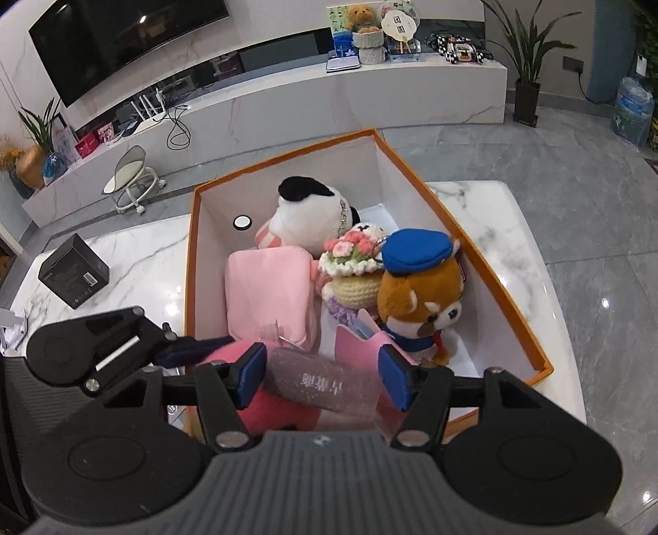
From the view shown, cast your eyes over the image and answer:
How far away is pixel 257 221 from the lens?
370 millimetres

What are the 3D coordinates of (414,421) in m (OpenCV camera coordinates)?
(0.022, 0.034, 0.065)

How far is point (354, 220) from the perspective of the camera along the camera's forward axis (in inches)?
13.30

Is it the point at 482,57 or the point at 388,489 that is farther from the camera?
the point at 482,57

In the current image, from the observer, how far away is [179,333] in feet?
1.133

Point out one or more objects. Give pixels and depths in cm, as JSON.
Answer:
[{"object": "panda plush", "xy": [313, 222], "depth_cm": 30.8}, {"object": "orange-rimmed box", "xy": [494, 284], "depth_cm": 17.9}, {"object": "crochet bouquet", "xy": [354, 264], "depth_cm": 24.8}, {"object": "black box", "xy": [74, 272], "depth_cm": 38.6}, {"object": "small purple-brown carton", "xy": [321, 383], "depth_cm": 11.8}, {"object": "blue cap", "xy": [417, 252], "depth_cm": 19.0}]

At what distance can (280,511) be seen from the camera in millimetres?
42

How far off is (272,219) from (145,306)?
0.762 feet

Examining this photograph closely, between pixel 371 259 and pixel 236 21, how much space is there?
5.039 ft

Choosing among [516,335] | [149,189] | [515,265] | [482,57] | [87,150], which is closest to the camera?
[516,335]

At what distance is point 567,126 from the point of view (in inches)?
43.79

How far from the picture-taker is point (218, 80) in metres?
1.341

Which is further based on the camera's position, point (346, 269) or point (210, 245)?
point (210, 245)

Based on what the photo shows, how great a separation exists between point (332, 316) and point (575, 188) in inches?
46.53

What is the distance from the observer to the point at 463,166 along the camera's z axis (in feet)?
3.399

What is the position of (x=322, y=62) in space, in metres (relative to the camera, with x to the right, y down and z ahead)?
(-0.008, -1.070, 1.270)

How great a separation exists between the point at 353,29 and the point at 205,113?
2.598 feet

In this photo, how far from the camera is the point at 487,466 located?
0.157ft
